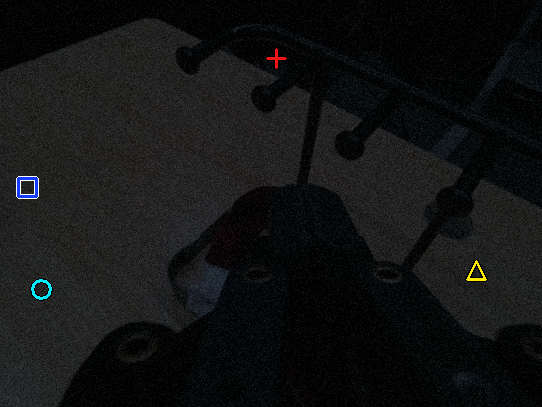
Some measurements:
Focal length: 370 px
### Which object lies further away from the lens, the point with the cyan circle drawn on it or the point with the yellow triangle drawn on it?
The point with the yellow triangle drawn on it.

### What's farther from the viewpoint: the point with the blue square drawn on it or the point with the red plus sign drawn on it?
The point with the red plus sign drawn on it.

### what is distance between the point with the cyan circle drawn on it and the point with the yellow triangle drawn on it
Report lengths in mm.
373 mm.

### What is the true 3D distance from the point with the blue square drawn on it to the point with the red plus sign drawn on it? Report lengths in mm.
1501 mm.

